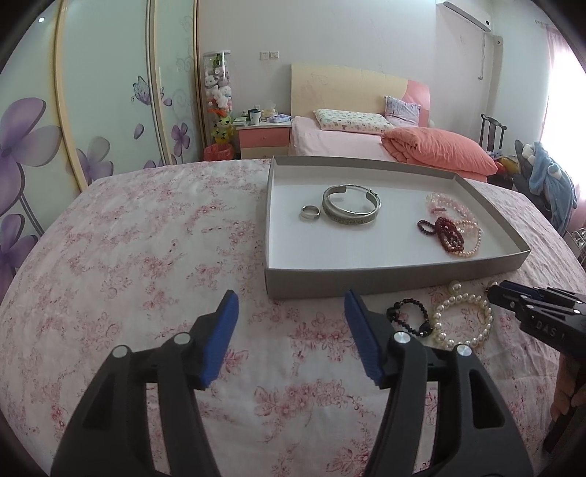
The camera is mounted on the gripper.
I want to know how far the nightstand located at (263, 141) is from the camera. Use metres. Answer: 1.815 metres.
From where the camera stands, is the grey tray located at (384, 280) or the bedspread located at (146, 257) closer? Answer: The grey tray is the nearer one.
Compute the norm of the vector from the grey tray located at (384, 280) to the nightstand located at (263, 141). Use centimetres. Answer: Straight line: 190.4 centimetres.
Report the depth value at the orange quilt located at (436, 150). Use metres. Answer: 0.985 metres from the camera.
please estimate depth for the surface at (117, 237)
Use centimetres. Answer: The camera is 21.7 centimetres from the surface at (117, 237).
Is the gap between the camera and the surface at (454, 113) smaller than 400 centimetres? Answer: Yes
